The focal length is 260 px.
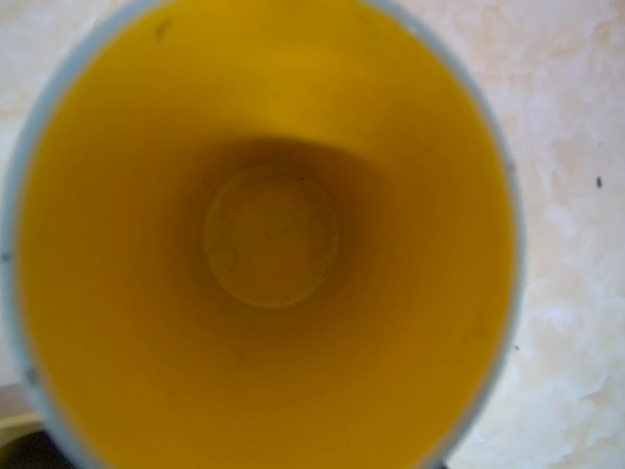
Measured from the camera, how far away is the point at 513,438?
7.15 inches

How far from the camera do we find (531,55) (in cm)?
18.4

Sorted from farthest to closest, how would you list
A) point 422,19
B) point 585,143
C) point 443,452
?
1. point 585,143
2. point 422,19
3. point 443,452

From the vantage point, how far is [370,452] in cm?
5.0

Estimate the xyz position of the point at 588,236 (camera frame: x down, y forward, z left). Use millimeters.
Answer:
(0, 191, -181)

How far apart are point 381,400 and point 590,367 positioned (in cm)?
21.7

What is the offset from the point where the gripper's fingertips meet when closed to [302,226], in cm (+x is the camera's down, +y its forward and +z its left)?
(-5.1, 5.6, -0.3)

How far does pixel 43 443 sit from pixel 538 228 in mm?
307

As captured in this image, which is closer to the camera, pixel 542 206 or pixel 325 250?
pixel 325 250

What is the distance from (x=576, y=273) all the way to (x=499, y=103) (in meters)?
0.116

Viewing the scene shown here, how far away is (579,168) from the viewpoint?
19.0 cm

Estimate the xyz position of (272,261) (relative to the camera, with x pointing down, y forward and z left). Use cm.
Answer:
(1.4, 14.9, 2.4)

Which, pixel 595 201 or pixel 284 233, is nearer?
pixel 284 233

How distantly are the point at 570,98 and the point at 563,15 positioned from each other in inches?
2.10

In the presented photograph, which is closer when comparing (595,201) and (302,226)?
(302,226)

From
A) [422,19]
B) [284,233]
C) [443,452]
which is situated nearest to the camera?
[443,452]

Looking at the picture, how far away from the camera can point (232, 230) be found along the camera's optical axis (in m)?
0.145

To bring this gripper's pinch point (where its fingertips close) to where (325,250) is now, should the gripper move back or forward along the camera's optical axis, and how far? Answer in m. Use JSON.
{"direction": "forward", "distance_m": 0.058}

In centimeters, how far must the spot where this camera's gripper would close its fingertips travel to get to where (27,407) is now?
14.4

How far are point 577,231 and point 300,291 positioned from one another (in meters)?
0.187

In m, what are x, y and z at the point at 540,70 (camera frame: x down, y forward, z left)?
(-0.103, 0.185, -0.151)

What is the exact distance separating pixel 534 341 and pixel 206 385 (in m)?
0.207

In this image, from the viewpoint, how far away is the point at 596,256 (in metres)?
0.192

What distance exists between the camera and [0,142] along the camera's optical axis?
12.7cm

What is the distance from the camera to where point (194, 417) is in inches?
2.08

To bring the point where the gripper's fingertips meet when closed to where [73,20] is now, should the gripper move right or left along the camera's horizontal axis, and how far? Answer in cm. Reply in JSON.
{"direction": "left", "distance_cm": 12.7}

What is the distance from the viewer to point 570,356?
18.9 centimetres
